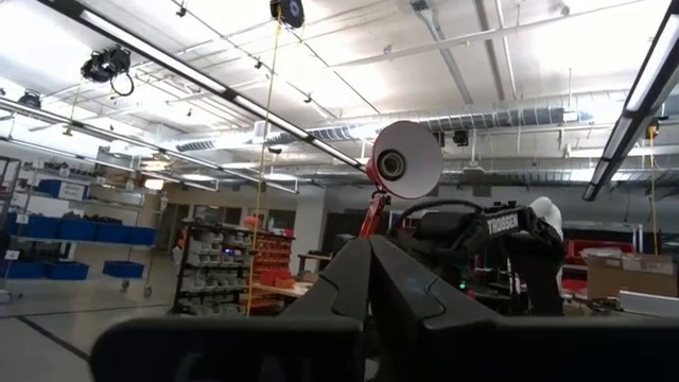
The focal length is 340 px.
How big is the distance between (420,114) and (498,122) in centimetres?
85.9

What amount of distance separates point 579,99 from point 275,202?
4.288m

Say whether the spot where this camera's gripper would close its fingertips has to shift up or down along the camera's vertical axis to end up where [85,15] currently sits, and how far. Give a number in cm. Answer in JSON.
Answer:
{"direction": "up", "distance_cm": 130.1}

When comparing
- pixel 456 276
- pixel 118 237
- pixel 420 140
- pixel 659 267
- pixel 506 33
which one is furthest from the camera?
pixel 118 237

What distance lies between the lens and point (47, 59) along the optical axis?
149.94 inches

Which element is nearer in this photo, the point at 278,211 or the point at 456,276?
the point at 456,276

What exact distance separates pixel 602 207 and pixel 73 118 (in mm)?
7431

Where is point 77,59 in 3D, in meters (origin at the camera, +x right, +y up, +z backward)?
(-2.923, 1.488, -3.763)

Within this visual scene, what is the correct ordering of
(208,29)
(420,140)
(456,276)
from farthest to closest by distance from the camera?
(208,29)
(420,140)
(456,276)

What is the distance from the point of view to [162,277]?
519.0 cm

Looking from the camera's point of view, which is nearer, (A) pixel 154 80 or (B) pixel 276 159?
(A) pixel 154 80

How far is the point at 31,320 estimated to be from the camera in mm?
3339

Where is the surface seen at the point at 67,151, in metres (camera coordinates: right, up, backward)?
(-4.048, 0.635, -5.011)

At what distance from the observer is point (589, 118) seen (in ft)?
10.920

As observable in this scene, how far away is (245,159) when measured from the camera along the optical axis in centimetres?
556.3

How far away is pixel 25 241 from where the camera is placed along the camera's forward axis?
4241mm

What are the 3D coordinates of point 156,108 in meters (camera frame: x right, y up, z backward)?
(-2.630, 1.213, -4.843)

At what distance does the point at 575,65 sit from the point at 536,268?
10.911 feet

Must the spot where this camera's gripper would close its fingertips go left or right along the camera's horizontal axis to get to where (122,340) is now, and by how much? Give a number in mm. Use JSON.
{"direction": "left", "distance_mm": 32}

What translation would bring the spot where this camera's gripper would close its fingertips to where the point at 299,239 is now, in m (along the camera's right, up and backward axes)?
(-0.678, -0.696, -5.352)

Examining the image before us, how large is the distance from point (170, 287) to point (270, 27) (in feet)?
12.662

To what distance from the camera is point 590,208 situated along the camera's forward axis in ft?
14.749

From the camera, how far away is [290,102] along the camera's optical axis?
4.404 m

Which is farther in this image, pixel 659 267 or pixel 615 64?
pixel 615 64

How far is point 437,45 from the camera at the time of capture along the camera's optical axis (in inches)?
115.55

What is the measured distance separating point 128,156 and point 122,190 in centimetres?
57.0

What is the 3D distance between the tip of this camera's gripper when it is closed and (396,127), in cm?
49.1
